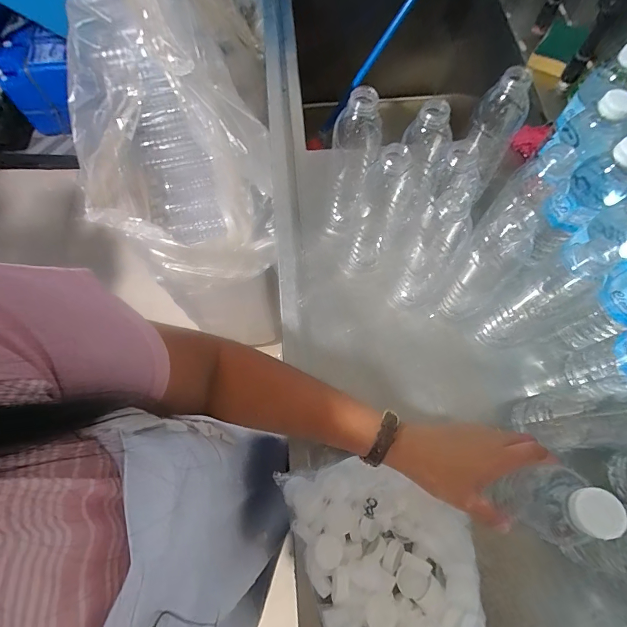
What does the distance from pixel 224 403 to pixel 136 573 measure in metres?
0.186

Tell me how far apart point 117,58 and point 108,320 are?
34.46 inches

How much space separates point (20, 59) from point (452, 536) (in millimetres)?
2338

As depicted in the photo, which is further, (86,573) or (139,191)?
(139,191)

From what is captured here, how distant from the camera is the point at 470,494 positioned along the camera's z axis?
1.112 feet

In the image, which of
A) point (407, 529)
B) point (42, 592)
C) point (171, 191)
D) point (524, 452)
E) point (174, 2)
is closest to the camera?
point (42, 592)

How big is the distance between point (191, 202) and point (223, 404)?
2.450 ft

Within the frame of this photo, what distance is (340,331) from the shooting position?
0.525 metres

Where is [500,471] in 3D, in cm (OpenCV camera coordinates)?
(16.8, 14.2, 33.4)

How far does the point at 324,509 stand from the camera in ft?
1.333

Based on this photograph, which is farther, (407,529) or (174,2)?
(174,2)

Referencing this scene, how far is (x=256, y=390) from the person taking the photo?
346mm

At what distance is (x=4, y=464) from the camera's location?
159 millimetres

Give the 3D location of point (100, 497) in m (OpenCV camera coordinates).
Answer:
(-0.110, 0.095, 0.191)

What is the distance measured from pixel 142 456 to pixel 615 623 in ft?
1.745

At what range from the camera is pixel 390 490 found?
406 millimetres

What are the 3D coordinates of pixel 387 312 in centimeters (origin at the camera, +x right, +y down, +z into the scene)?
(10.6, -0.1, 53.4)

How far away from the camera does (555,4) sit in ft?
2.264

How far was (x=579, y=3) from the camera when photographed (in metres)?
0.713

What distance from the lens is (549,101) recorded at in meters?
0.715

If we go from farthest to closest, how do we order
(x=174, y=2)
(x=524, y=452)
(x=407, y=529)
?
1. (x=174, y=2)
2. (x=407, y=529)
3. (x=524, y=452)

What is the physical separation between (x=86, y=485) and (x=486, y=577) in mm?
430

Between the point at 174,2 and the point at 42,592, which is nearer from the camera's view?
the point at 42,592
